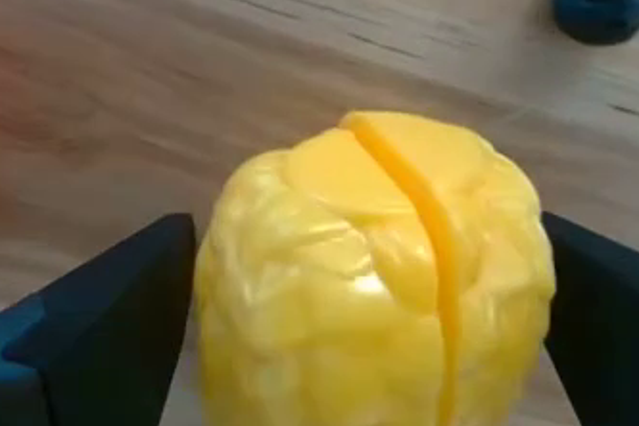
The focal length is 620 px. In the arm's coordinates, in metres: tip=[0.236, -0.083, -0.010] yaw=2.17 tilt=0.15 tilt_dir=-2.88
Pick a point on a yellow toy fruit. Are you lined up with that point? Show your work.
Yellow toy fruit: pixel (375, 283)
Spot straight below the gripper: (366, 238)
Gap right in the picture ≈ -0.004 m
Gap up in the picture ≈ 0.008 m (as if seen from straight overhead; perspective puts the point's pixel below the landing spot)
Picture right, in the arm's axes = (cos(yaw), sin(yaw)) = (cos(2.17), sin(2.17)) = (-0.564, 0.826)
Picture up, in the arm's axes = (-sin(yaw), cos(yaw)) = (-0.826, -0.564)
Move = gap right × picture right + gap up × picture up = -0.004 × (-0.564, 0.826) + 0.008 × (-0.826, -0.564) = (-0.004, -0.008) m
New position = tip + move = (0.236, -0.083) + (-0.004, -0.008) = (0.232, -0.091) m
Distance to move = √((-0.004)² + (-0.008)²) = 0.009 m
Lined up (within 0.02 m)? 0.009 < 0.02, so yes
